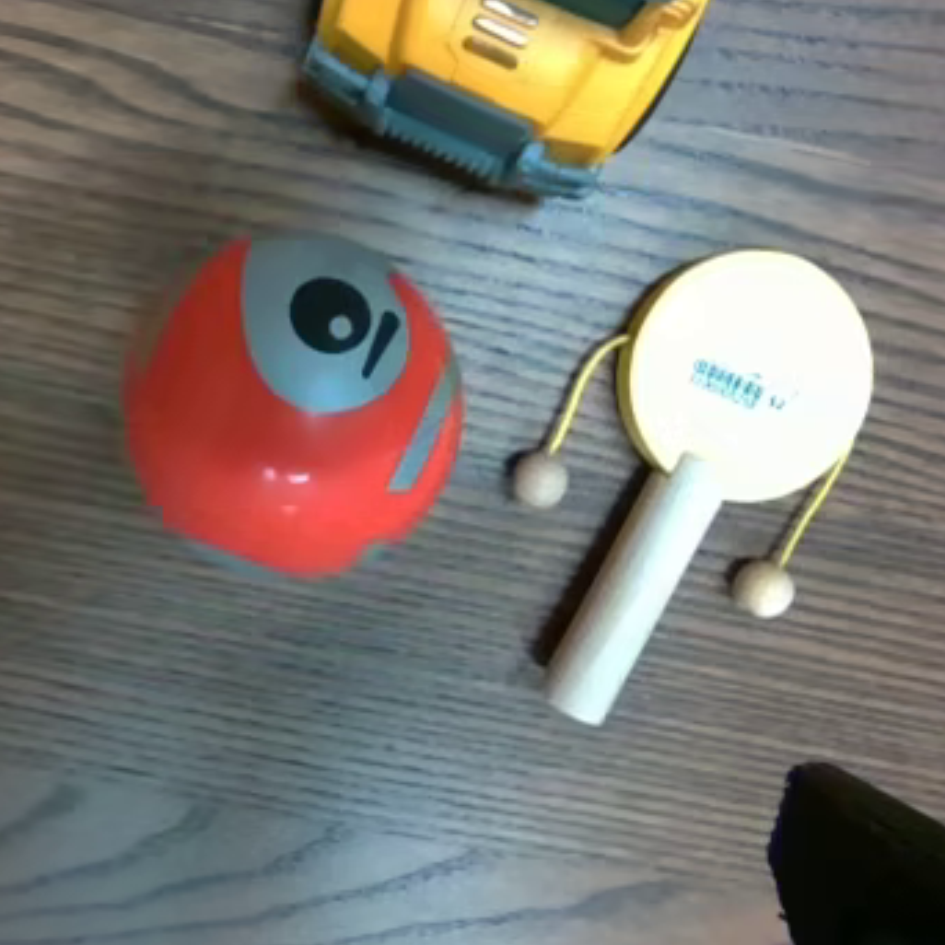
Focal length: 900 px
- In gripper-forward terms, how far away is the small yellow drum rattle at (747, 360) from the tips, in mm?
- 99 mm.
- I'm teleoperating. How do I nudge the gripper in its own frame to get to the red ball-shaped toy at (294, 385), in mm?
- 6 mm left, 27 mm up and 50 mm forward.
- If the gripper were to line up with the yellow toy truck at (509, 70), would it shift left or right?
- Right.
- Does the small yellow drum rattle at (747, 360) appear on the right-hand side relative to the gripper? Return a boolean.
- True
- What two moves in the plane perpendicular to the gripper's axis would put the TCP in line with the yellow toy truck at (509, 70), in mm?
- 26 mm right and 68 mm up.
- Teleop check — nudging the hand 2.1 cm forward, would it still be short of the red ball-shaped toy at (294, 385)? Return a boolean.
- True
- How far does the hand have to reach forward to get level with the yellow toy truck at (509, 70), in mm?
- 79 mm.
